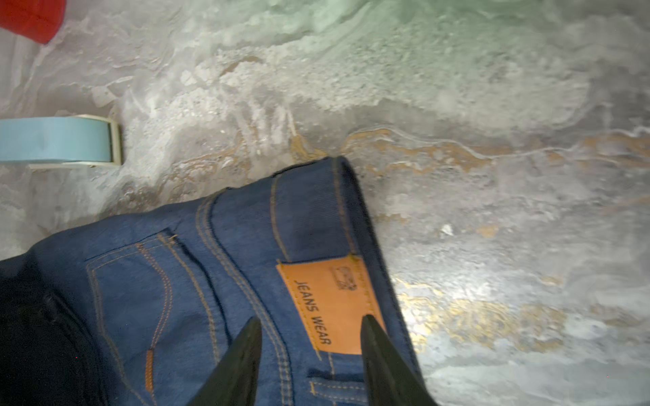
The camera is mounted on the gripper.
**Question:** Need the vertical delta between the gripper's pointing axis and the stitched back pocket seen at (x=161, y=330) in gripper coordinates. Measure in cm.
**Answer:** 9.6 cm down

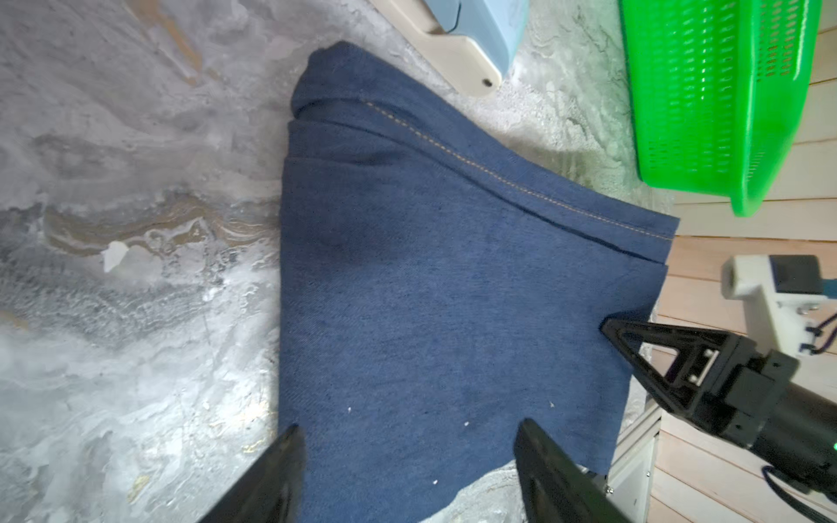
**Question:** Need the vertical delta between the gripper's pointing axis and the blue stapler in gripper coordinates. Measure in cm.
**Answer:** 12.0 cm up

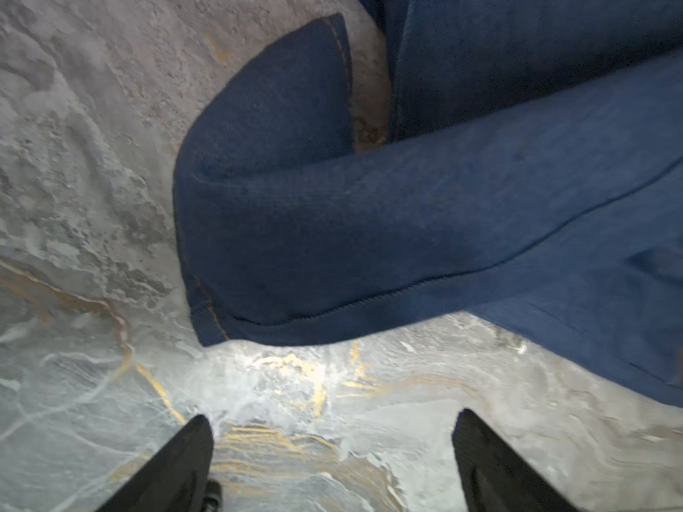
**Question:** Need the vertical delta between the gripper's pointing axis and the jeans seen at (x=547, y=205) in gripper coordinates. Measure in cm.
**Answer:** 6.6 cm up

